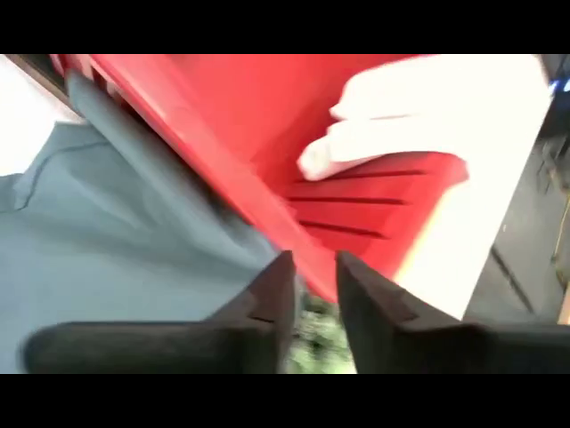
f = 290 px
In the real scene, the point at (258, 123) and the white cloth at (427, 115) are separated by 196 millimeters, point to point.
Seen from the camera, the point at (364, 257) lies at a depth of 196 millimeters.
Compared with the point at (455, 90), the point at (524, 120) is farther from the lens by 430 millimeters.
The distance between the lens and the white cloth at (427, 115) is 244 millimeters.
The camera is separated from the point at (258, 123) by 360 millimeters.
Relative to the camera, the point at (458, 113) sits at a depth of 242 millimeters.
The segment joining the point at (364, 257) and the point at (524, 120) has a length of 755 millimeters.
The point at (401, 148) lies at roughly 239 millimeters from the camera.
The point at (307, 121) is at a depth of 391 millimeters.
